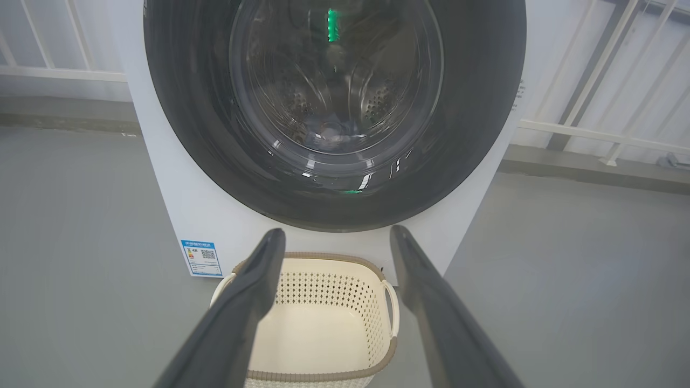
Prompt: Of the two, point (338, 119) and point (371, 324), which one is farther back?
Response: I'd go with point (371, 324).

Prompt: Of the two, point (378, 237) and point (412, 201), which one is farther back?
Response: I'd go with point (378, 237).

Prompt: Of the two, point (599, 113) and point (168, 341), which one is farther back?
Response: I'd go with point (599, 113).

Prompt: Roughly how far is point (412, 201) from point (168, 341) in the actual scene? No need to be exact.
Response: They're about 523 mm apart.

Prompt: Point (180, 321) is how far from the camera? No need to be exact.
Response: It's 512 mm away.

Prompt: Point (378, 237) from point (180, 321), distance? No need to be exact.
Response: Somewhere around 434 mm.

